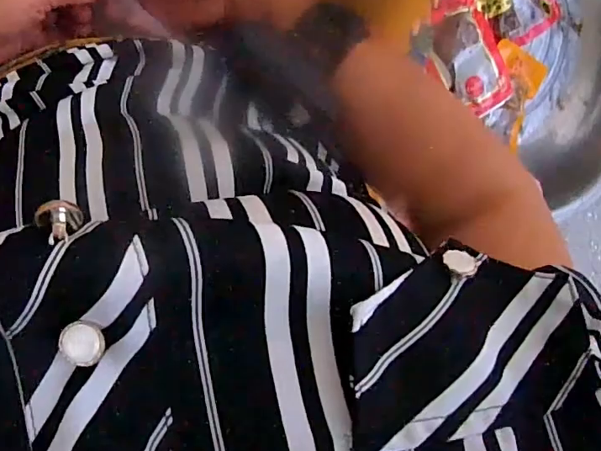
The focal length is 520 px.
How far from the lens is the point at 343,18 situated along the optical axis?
299mm

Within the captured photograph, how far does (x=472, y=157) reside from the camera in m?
0.28

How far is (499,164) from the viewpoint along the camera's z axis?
0.28 metres

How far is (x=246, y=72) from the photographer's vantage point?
28.8 cm

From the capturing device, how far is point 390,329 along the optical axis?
154 mm
